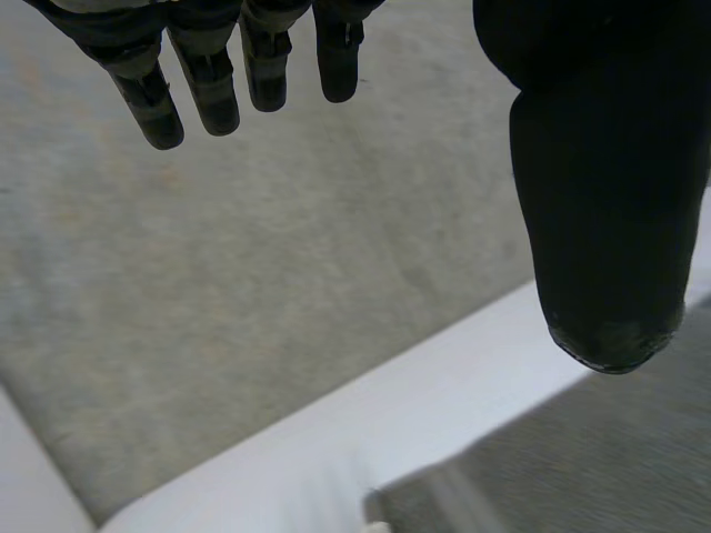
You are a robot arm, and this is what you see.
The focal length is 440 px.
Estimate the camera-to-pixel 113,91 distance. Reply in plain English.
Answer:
It's about 584 mm away.
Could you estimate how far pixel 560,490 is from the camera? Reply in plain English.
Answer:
About 373 mm.
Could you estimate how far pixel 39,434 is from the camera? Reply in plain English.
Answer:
Around 603 mm.
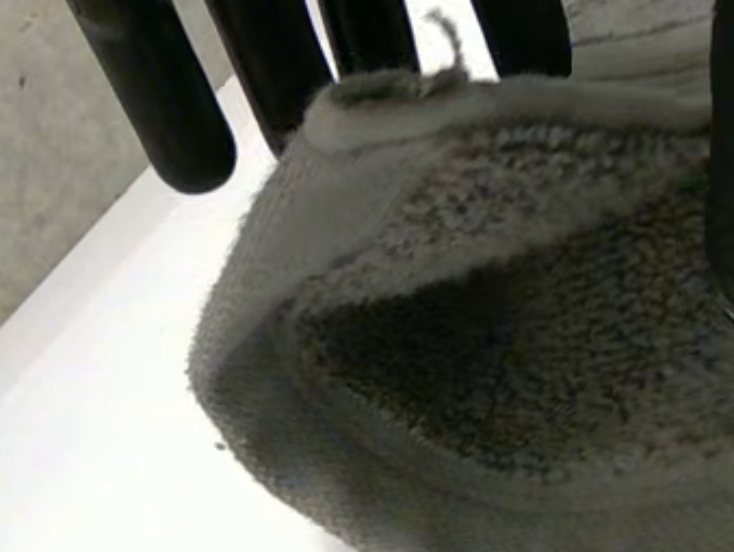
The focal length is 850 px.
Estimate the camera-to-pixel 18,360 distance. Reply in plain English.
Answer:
It's about 551 mm away.
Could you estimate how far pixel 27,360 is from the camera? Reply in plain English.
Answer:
About 537 mm.
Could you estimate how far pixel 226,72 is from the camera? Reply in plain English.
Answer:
Around 654 mm.
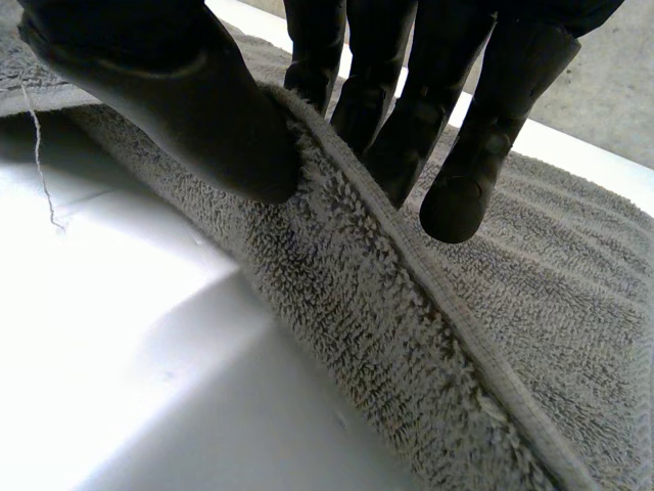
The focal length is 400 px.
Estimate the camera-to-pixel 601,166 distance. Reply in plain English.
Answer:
It's about 531 mm away.
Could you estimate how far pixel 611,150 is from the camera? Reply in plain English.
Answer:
About 580 mm.
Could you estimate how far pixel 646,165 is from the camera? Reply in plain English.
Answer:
Around 565 mm.
